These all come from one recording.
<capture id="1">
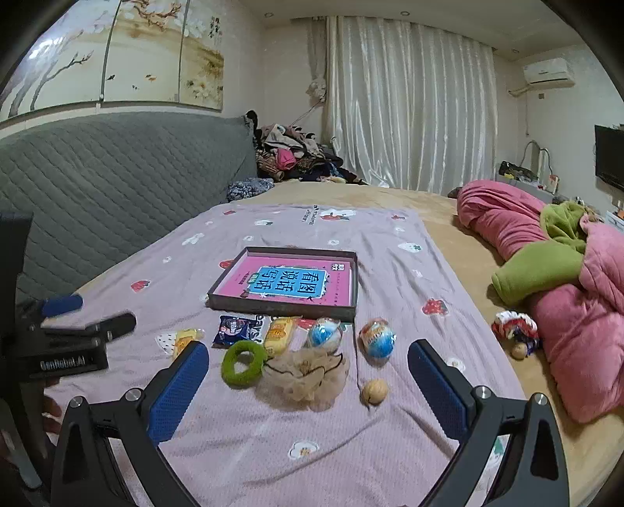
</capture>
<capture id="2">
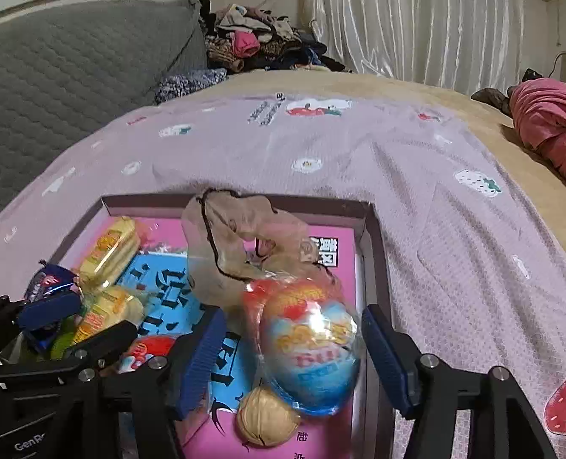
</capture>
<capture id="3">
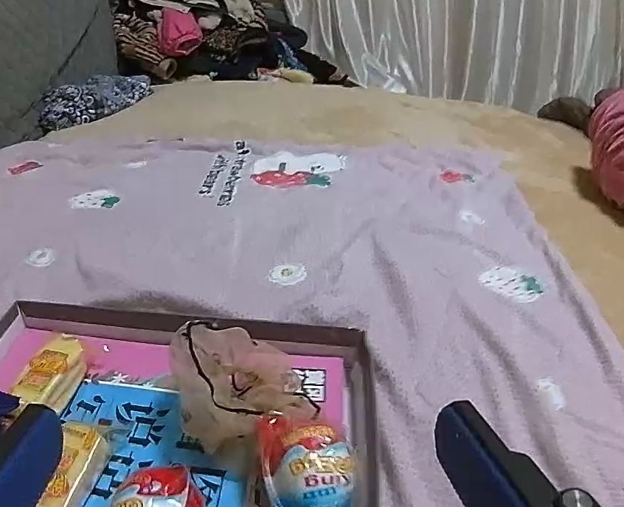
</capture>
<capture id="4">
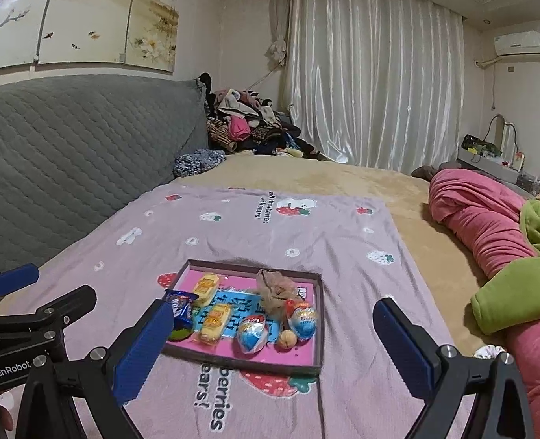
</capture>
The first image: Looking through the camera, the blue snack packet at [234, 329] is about 0.38 meters away.
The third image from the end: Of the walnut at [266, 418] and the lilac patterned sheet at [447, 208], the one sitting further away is the lilac patterned sheet.
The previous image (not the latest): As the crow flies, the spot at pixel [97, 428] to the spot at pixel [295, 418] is 0.13 meters.
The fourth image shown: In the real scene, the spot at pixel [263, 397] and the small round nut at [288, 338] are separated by 0.11 meters, point to point.
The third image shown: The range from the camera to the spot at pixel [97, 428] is 0.25 meters.
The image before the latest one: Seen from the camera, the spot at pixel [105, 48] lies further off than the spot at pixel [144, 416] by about 1.10 meters.
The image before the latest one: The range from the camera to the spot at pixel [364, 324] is 0.38 meters.
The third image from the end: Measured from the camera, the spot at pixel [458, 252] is 0.20 meters away.
